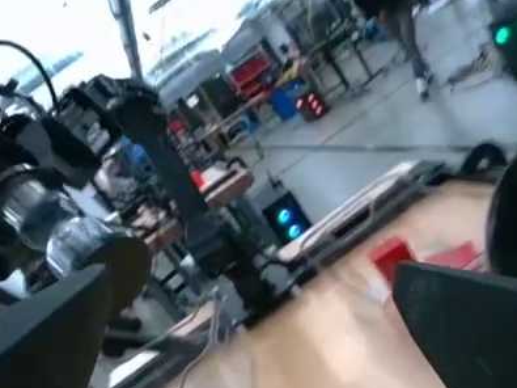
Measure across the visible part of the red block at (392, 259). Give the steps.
Physical span ≈ 4.4 cm
Edges: (378, 270), (407, 248)
Span in pixels = √((407 − 378)² + (270 − 248)²) = 36 px
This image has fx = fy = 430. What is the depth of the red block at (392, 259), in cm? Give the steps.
Depth = focal length × physical span / span in pixels = 430 × 4.4 / 36 = 52.6 cm
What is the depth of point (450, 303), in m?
0.09
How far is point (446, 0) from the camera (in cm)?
489.2
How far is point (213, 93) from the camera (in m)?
5.20
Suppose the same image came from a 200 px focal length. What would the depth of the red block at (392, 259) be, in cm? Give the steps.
Depth = focal length × physical span / span in pixels = 200 × 4.4 / 36 = 24.4 cm
